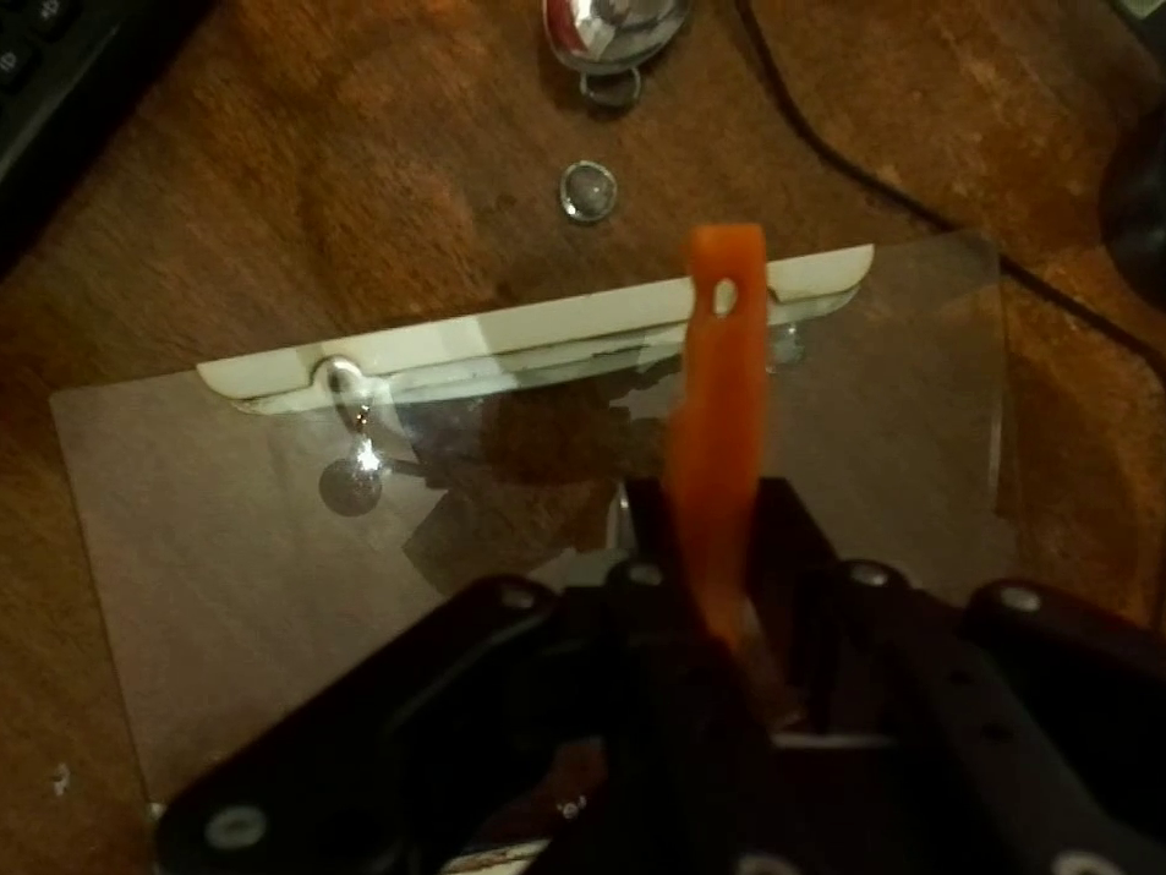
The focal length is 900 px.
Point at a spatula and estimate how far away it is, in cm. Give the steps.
Position in the image: (727, 366)
Opposite edges: (666, 434), (764, 442)
Apparent size = sqrt((764 - 666)^2 + (442 - 434)^2) = 98 px
Physical size: about 1.6 cm
Distance from the camera = focal length * physical size / apparent size = 900 * 1.6 / 98 = 14.7 cm
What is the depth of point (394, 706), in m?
0.098
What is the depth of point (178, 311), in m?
0.285
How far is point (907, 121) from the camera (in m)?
0.299
